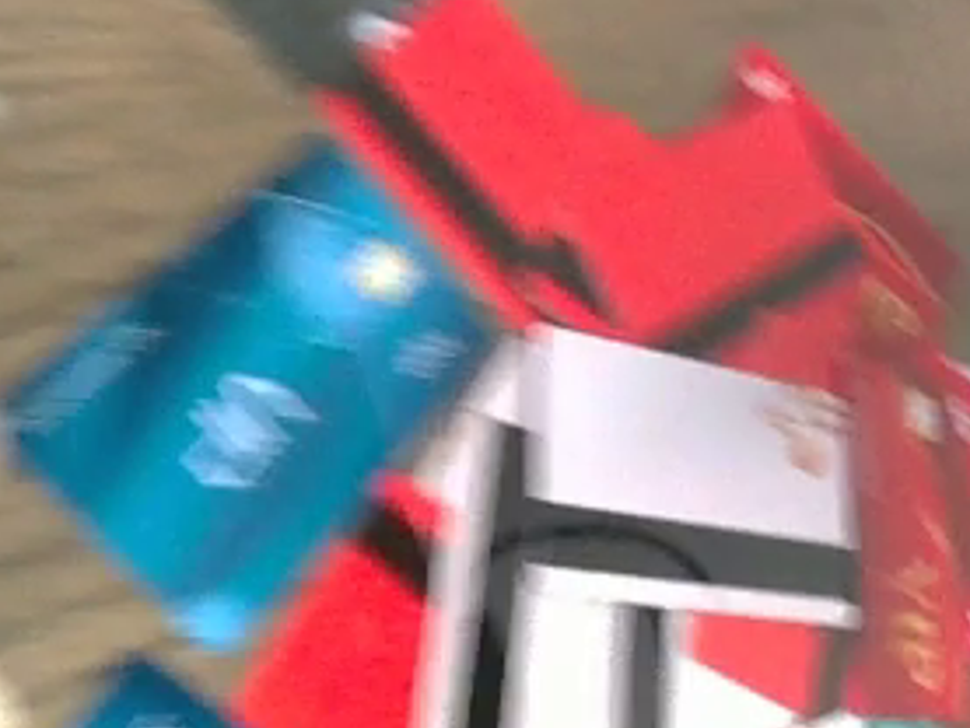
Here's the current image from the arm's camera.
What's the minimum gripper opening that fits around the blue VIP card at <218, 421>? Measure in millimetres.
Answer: 54mm.
